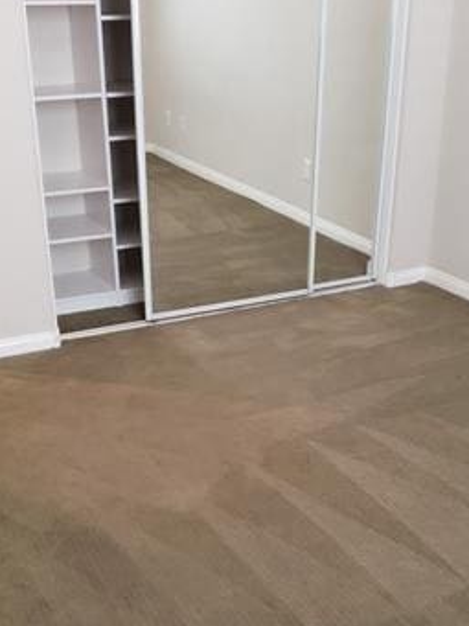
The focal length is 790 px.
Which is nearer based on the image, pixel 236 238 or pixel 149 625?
pixel 149 625

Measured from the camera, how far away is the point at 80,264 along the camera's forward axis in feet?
13.9

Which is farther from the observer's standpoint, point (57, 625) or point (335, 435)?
point (335, 435)

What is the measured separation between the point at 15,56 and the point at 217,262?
1531 millimetres

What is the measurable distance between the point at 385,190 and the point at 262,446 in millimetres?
1981

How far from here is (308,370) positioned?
3426mm

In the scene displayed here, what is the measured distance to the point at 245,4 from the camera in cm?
394

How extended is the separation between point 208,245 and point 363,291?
880 mm

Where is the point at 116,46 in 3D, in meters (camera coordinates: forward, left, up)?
(3.87, 0.56, 1.25)

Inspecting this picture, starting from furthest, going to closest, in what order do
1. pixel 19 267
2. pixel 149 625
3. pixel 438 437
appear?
pixel 19 267
pixel 438 437
pixel 149 625

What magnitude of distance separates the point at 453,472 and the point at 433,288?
189cm

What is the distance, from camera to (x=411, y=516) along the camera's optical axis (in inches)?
95.7

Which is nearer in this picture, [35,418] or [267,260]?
[35,418]

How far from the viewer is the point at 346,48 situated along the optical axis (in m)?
4.12

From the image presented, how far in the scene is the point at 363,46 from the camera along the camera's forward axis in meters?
4.14

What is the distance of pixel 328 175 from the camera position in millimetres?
4326

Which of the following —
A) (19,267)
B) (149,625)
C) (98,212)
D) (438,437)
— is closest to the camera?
(149,625)

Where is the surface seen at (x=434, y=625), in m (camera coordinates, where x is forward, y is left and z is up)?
(2.00, -0.52, -0.81)

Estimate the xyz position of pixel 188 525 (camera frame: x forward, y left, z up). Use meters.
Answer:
(2.39, 0.14, -0.65)

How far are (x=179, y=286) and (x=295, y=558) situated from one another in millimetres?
2070

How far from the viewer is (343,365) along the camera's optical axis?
3.48m

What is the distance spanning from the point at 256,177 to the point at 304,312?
778mm

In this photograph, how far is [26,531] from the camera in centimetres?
237
